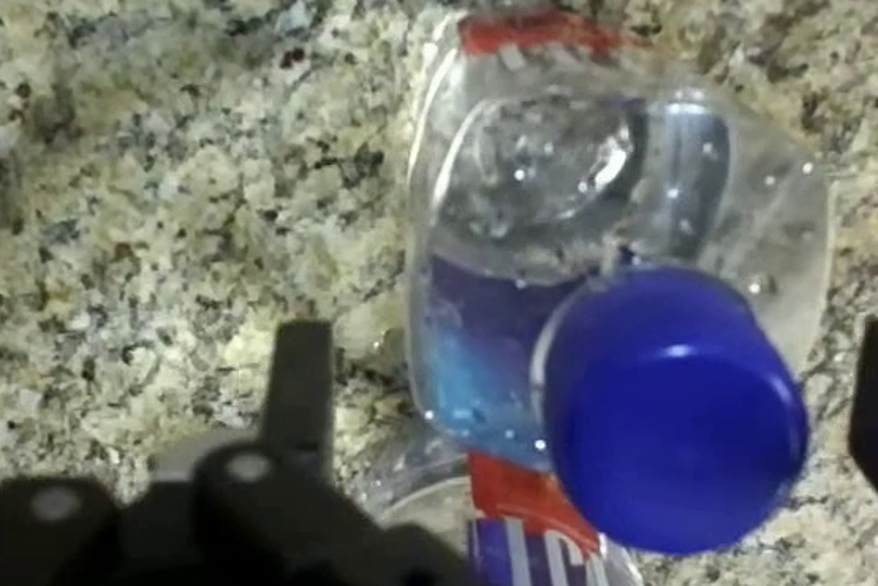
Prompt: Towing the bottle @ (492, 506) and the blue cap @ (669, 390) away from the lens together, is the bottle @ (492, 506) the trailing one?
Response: no

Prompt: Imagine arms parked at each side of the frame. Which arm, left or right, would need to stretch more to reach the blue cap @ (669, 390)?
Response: left

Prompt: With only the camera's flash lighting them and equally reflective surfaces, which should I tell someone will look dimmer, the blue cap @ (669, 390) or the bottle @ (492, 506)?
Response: the bottle

